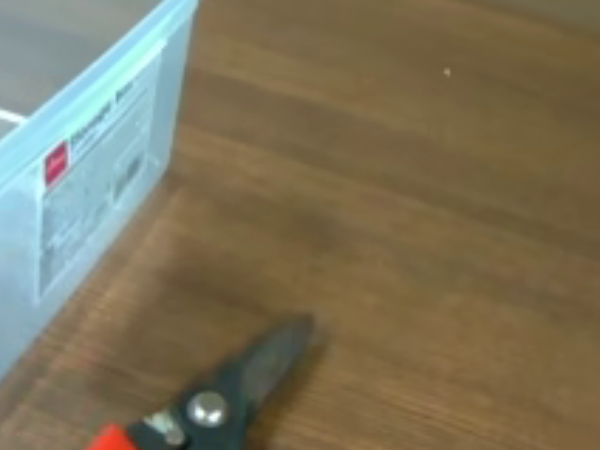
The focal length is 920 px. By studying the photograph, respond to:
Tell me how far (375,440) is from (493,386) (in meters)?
0.05

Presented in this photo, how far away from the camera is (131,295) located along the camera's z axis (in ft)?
1.12

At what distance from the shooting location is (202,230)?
0.38m

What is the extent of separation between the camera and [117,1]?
36.7 centimetres

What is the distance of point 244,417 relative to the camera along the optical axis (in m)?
0.29

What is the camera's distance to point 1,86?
41.4cm

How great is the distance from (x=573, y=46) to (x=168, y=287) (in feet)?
1.10

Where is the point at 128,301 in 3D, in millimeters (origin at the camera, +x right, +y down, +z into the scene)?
(-60, 27, 339)

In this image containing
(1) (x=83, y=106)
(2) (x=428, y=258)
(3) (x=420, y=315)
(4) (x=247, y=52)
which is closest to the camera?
(1) (x=83, y=106)

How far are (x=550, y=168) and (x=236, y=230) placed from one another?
0.17 metres

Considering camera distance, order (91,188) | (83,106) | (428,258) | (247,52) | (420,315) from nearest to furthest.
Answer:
1. (83,106)
2. (91,188)
3. (420,315)
4. (428,258)
5. (247,52)

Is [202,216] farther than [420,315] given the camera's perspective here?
Yes

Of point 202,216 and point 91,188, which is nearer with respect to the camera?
point 91,188

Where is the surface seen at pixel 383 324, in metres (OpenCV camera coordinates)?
(0.032, 0.036, 0.347)

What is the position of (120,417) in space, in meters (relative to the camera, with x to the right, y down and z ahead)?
(-0.055, 0.059, 0.300)

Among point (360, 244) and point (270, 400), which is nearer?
point (270, 400)

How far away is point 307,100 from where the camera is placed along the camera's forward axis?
0.46 meters

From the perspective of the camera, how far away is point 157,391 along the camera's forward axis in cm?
30.9

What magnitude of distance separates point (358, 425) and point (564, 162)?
0.21 meters

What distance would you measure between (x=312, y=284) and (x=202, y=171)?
8.1 centimetres

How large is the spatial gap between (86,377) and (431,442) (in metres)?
0.11

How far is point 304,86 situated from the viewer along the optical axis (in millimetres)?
476

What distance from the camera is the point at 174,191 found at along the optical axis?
1.290 ft
